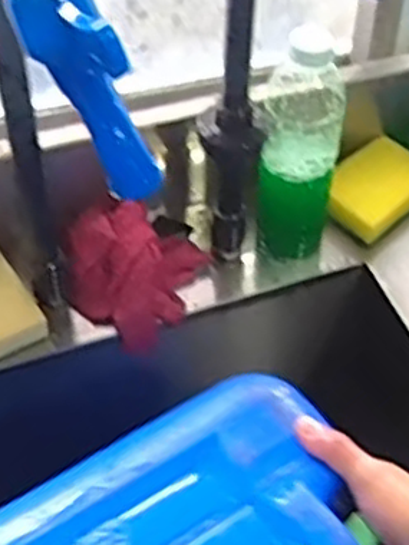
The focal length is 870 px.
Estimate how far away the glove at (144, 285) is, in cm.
70.2
